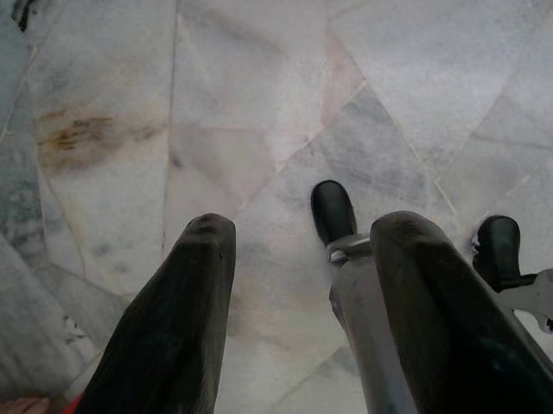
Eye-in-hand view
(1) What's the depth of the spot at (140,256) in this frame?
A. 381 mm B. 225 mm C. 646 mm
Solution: C. 646 mm
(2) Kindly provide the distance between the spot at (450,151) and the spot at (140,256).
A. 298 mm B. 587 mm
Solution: B. 587 mm
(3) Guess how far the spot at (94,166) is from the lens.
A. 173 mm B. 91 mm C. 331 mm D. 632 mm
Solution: D. 632 mm
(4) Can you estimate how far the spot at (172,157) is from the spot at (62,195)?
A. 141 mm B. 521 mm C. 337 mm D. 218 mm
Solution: D. 218 mm
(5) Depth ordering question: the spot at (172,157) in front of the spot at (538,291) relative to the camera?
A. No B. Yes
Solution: A. No
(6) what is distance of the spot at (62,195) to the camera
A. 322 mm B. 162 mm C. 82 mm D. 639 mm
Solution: D. 639 mm
